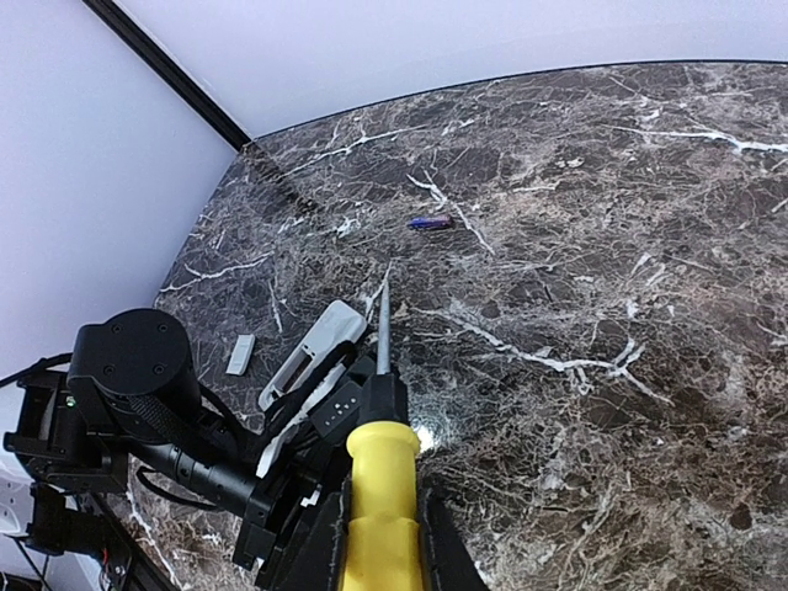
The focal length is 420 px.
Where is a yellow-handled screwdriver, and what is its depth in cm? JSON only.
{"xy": [384, 557], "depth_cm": 6.6}
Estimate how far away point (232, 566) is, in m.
0.331
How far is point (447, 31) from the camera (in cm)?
48.0
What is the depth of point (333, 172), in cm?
56.5
